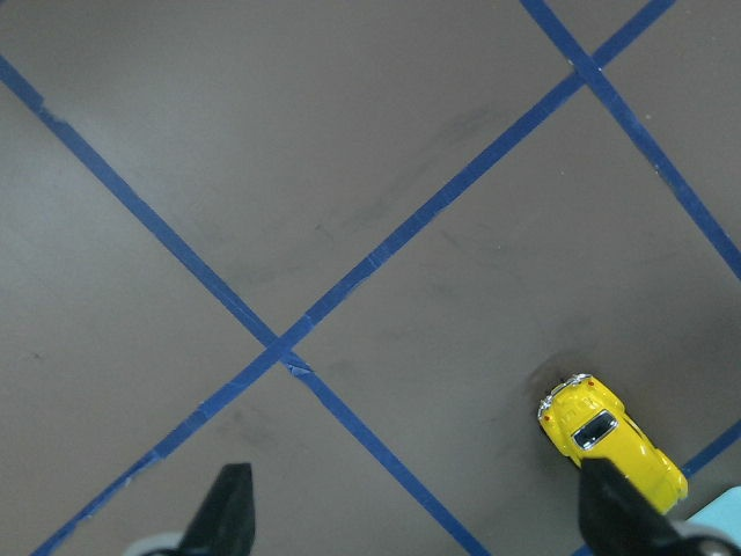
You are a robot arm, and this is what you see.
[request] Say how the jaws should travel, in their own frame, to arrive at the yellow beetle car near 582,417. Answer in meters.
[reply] right 0.108, down 0.036, forward 0.146
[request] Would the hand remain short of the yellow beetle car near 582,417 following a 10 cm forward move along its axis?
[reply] yes
